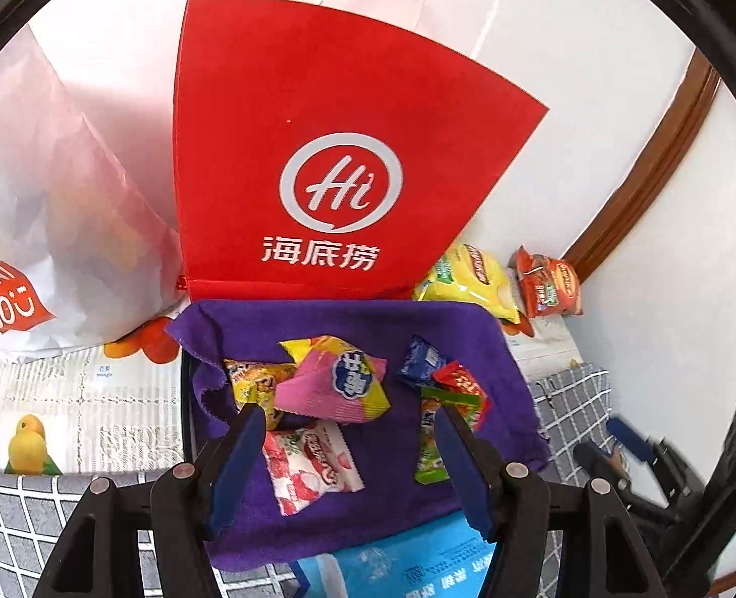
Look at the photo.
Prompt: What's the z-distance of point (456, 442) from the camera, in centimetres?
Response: 9.0

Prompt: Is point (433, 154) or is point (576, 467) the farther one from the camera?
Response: point (576, 467)

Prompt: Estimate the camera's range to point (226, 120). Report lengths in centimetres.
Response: 14.0

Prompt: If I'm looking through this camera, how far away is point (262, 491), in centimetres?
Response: 19.1

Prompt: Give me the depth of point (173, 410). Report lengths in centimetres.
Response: 20.8

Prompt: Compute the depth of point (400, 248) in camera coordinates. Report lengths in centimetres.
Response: 26.1

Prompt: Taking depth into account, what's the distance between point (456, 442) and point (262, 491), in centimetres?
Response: 17.6

